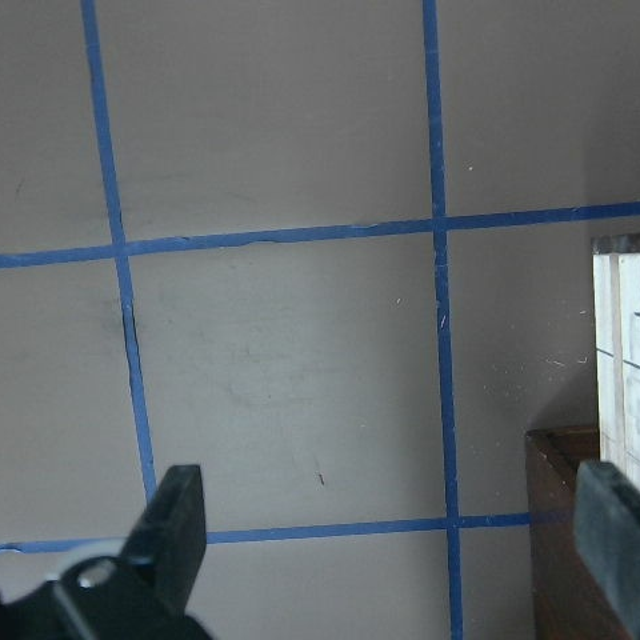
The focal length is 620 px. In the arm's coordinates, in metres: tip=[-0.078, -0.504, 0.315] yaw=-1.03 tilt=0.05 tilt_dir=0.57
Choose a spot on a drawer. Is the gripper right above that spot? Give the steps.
Drawer: at (622, 362)
Spot straight below the gripper: (370, 304)
Gap right in the image ~ 0.127 m
Gap up in the image ~ -0.011 m
Image right, in the arm's axes = (cos(yaw), sin(yaw)) = (cos(-1.03), sin(-1.03)) = (0.515, -0.857)
Image up, in the arm's axes = (-sin(yaw), cos(yaw)) = (0.857, 0.515)
Move = gap right * image right + gap up * image up = 0.127 * (0.515, -0.857) + (-0.011) * (0.857, 0.515) = (0.056, -0.115) m
Target = tip + move = (-0.078, -0.504) + (0.056, -0.115) = (-0.022, -0.619) m
Length of the move = sqrt(0.056**2 + (-0.115)**2) = 0.128 m
Lined up (within 0.02 m)? 0.128 >= 0.02, so no
